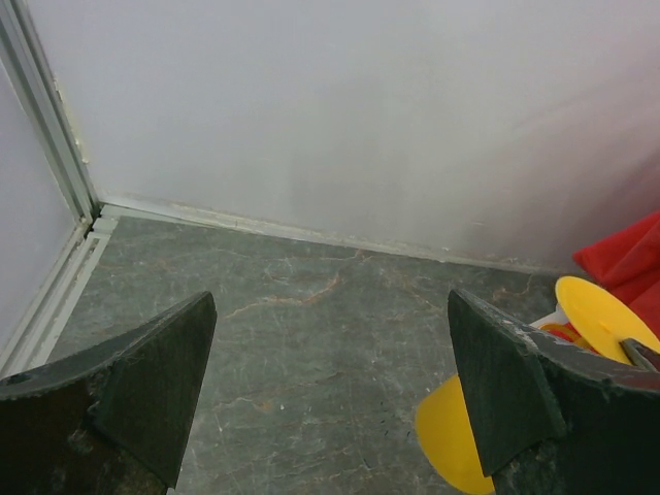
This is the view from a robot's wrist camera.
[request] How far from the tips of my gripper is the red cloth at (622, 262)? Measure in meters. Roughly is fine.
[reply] 0.44
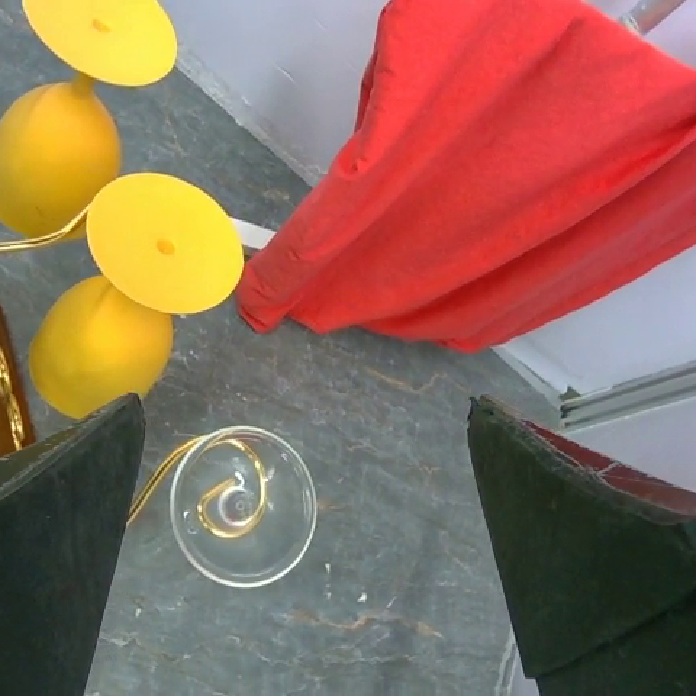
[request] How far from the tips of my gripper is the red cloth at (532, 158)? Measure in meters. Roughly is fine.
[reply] 0.34
